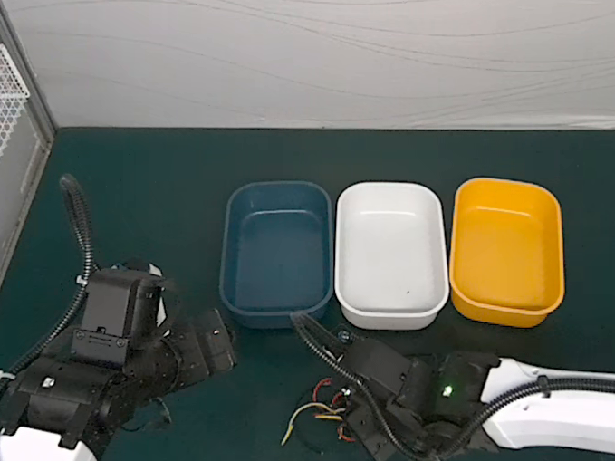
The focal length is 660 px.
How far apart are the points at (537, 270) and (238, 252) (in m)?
0.472
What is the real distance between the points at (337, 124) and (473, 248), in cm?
37.1
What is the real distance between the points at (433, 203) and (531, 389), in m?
0.532
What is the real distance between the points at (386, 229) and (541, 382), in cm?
56.8
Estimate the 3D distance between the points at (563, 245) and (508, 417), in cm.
49.4
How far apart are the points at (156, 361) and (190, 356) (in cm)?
5.4
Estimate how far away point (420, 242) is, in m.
1.069
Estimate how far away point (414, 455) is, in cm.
62.0
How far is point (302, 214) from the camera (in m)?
1.094
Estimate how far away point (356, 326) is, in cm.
97.4
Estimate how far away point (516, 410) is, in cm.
54.7
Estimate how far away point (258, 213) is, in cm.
108.6
